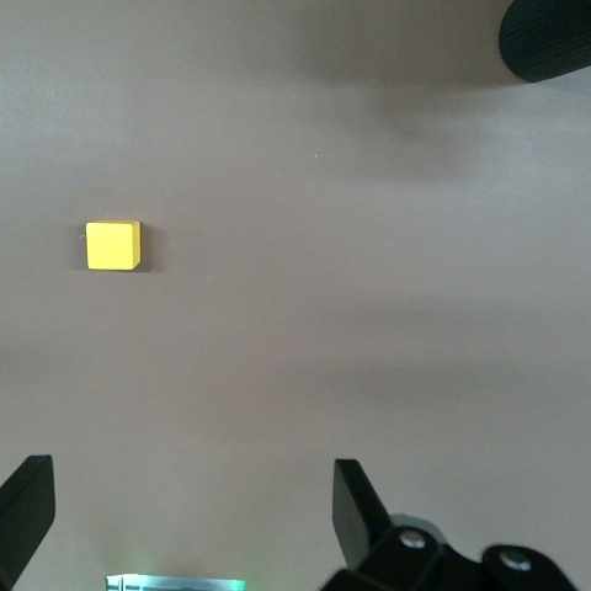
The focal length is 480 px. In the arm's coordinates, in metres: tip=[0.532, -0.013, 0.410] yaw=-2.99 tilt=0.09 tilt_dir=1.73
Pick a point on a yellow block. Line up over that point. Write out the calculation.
Yellow block: at (112, 240)
Going straight down, the gripper lands at: (216, 277)
Offset right in the image ≈ -0.109 m
Offset up in the image ≈ 0.051 m
Image right, in the arm's axes = (cos(yaw), sin(yaw)) = (cos(-2.99), sin(-2.99)) = (-0.989, -0.151)
Image up, in the arm's axes = (-sin(yaw), cos(yaw)) = (0.151, -0.989)
Move = offset right × image right + offset up × image up = -0.109 × (-0.989, -0.151) + 0.051 × (0.151, -0.989) = (0.116, -0.034) m
New position = tip + move = (0.532, -0.013) + (0.116, -0.034) = (0.648, -0.047) m
Distance to move = √(0.116² + (-0.034)²) = 0.121 m
Lined up before moving (within 0.02 m)? 0.121 ≥ 0.02, so no
